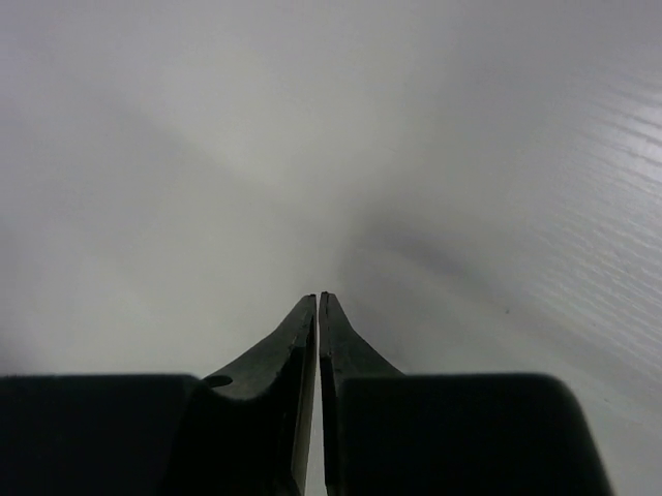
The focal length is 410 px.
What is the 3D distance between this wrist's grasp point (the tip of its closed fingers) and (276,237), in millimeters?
46

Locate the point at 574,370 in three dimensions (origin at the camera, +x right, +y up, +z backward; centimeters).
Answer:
(7.9, -3.9, -13.2)

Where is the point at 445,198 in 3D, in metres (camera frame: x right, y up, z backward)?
(0.040, 0.019, -0.147)

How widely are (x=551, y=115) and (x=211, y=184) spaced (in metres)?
0.14

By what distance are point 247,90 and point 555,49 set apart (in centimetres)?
12.2

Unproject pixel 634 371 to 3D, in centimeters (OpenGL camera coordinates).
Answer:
(9.3, -3.7, -12.5)

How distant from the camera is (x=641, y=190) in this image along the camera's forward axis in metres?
0.12

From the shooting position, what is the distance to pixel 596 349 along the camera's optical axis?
0.13 m

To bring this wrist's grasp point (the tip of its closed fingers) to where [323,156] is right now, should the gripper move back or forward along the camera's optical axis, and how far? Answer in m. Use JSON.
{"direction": "forward", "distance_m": 0.019}

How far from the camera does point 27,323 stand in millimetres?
284

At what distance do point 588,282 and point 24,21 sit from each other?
0.34 metres

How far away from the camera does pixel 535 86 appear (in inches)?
5.16

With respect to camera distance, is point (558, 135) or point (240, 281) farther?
point (240, 281)

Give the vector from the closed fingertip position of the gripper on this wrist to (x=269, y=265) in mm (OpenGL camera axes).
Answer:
(-23, 13, -35)

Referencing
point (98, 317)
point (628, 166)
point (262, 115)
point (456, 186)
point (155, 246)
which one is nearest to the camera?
point (628, 166)

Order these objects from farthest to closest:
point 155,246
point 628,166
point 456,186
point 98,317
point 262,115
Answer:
point 98,317
point 155,246
point 262,115
point 456,186
point 628,166

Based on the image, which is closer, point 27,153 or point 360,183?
point 360,183

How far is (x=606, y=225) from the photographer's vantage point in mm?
125

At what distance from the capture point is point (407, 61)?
149mm

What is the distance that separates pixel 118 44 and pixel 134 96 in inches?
1.23

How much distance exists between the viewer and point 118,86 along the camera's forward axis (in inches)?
8.71

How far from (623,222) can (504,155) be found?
41mm

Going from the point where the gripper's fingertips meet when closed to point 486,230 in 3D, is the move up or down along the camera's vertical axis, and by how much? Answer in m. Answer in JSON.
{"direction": "up", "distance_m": 0.026}

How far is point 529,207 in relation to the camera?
5.31 inches

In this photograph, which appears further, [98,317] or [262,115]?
[98,317]

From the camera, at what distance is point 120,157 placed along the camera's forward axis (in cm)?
22.5

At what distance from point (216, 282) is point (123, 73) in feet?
0.41
